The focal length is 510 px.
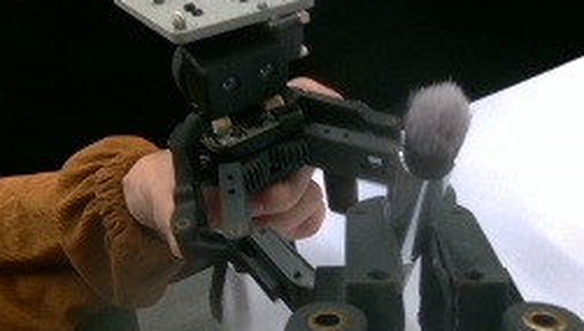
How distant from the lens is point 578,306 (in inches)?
9.43

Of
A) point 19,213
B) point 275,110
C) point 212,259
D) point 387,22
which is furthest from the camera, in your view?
point 387,22

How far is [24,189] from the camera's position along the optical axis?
1.211 feet

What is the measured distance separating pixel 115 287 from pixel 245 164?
0.172 meters

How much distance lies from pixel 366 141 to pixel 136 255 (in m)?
0.184

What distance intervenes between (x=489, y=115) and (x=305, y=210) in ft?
0.953

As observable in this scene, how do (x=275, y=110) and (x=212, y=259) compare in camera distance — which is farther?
(x=275, y=110)

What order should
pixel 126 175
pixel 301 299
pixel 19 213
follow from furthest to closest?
pixel 19 213 → pixel 126 175 → pixel 301 299

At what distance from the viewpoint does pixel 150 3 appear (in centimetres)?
23.5

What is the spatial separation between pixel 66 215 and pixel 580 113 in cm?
40.6

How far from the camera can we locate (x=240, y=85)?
23.9cm

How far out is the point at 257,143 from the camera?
24.1cm

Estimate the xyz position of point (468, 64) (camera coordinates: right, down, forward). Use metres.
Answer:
(0.313, -0.179, 0.877)

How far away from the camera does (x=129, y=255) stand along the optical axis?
336 mm

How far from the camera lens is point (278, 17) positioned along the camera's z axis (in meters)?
0.238

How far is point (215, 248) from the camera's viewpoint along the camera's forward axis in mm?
197

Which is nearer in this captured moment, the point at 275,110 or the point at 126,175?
the point at 275,110

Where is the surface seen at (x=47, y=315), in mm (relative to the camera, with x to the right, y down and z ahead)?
(-172, 108, 376)

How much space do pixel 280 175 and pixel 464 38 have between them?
71.4 cm

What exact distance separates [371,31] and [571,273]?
2.187 ft

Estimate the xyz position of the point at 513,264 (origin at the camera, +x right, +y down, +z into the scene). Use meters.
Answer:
(0.134, 0.060, 0.288)

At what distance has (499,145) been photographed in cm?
42.3

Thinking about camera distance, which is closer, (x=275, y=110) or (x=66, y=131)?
(x=275, y=110)
